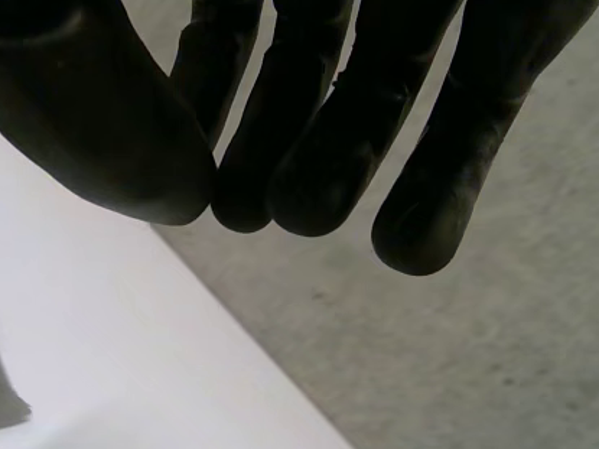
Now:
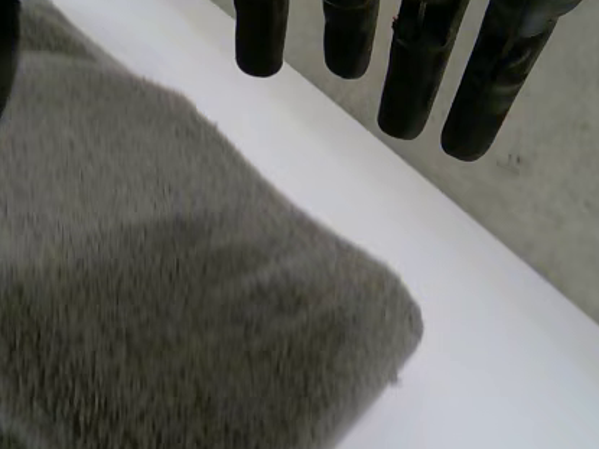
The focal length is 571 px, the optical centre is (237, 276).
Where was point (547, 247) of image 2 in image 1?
[217, 271]
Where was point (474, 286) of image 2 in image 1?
[118, 298]
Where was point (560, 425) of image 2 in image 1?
[133, 403]
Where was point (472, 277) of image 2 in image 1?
[121, 291]
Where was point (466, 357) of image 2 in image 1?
[64, 351]
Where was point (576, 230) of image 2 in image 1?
[237, 259]
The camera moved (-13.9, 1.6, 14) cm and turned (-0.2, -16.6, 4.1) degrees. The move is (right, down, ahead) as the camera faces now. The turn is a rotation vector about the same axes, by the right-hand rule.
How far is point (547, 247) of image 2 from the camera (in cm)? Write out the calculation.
Match in image 1: (217, 271)
Lens distortion: small
Without the rotation = (217, 271) rotated by (0.2, 16.6, -4.1) degrees = (385, 264)
Disparity in x = 385 - 547 = -162 px
Pixels from centre = 385 - 237 = 148 px
Depth = (focal length * move right - pixels from centre * move ahead) / disparity = (571 * (-13.9) - 148 * 14) / (-162) = (-7936.9 - 2072) / (-162) = -10008.9 / (-162) = 61.8 cm
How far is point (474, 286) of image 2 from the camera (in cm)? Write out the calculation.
Match in image 1: (118, 298)
Lens distortion: small
Without the rotation = (118, 298) rotated by (0.2, 16.6, -4.1) degrees = (287, 298)
Disparity in x = 287 - 474 = -187 px
Pixels from centre = 287 - 237 = 50 px
Depth = (focal length * move right - pixels from centre * move ahead) / disparity = (571 * (-13.9) - 50 * 14) / (-187) = (-7936.9 - 700) / (-187) = -8636.9 / (-187) = 46.2 cm
